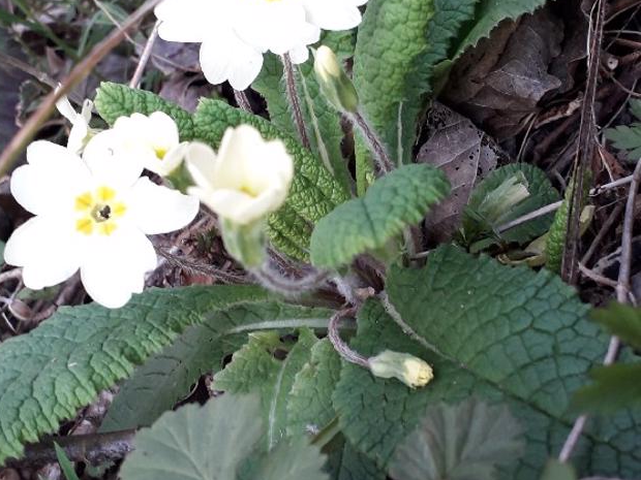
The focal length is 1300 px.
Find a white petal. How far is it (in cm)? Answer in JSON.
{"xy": [118, 267], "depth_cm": 19.4}
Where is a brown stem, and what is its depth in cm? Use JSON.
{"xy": [295, 100], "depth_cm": 22.1}
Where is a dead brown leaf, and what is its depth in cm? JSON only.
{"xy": [456, 164], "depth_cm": 23.8}
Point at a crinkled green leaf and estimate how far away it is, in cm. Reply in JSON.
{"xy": [403, 14], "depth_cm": 21.3}
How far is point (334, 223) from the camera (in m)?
0.184
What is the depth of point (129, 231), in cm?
19.5
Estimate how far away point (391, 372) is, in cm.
19.1
